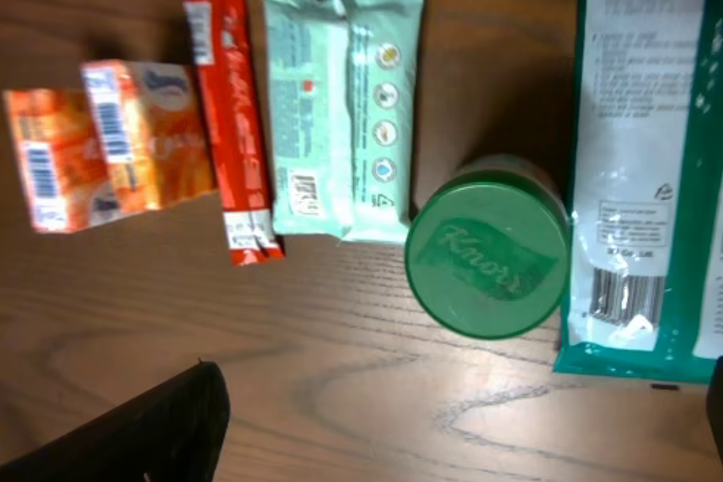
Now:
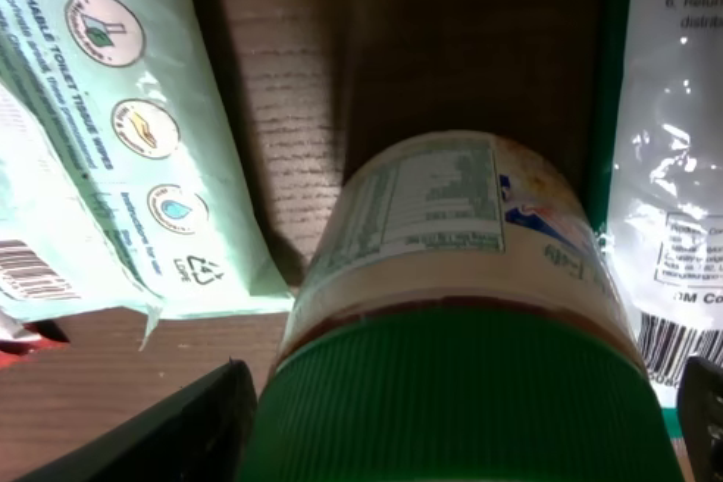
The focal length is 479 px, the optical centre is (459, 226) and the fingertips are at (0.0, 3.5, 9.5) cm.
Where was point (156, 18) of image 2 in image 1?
[404, 93]
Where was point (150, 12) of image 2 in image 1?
[402, 91]
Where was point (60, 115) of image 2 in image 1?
[355, 125]
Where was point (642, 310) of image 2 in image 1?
[594, 265]
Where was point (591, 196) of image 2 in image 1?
[567, 193]
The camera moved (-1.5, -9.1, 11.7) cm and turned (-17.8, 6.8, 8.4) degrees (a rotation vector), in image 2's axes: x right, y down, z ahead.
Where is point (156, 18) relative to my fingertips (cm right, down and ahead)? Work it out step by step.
In image 1: (404, 93)
Lens distortion: small
With the camera's turn undone = (404, 93) rotated by (17.8, -6.8, -8.4) degrees = (297, -78)
Disparity in x = 297 - 156 = 141 px
Pixels from centre = 297 - 459 = -162 px
Depth = (focal length * move right - pixels from centre * move ahead) / disparity = (479 * (-1.5) - (-162) * 11.7) / 141 = (-718.5 - (-1895.4)) / 141 = 1176.9 / 141 = 8.3 cm
Right of the camera = (x - centre x) * depth / focal length = (156 - 459) * 8.3 / 479 = -5.3 cm
Down from the camera = (y - centre y) * depth / focal length = (18 - 226) * 8.3 / 479 = -3.6 cm
Offset = (right, down, depth) - fingertips = (-5.3, -3.6, 8.3) - (0.0, 3.5, 9.5) = (-5.3, -7.1, -1.2) cm
Between the fingers? no
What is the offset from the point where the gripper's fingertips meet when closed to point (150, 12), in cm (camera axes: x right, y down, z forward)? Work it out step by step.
In image 1: (402, 91)
Lens distortion: small
With the camera's turn undone = (402, 91) rotated by (17.8, -6.8, -8.4) degrees = (294, -81)
Disparity in x = 294 - 150 = 144 px
Pixels from centre = 294 - 459 = -165 px
Depth = (focal length * move right - pixels from centre * move ahead) / disparity = (479 * (-1.5) - (-165) * 11.7) / 144 = (-718.5 - (-1930.5)) / 144 = 1212 / 144 = 8.4 cm
Right of the camera = (x - centre x) * depth / focal length = (150 - 459) * 8.4 / 479 = -5.4 cm
Down from the camera = (y - centre y) * depth / focal length = (12 - 226) * 8.4 / 479 = -3.8 cm
Offset = (right, down, depth) - fingertips = (-5.4, -3.8, 8.4) - (0.0, 3.5, 9.5) = (-5.4, -7.3, -1.1) cm
Between the fingers? no
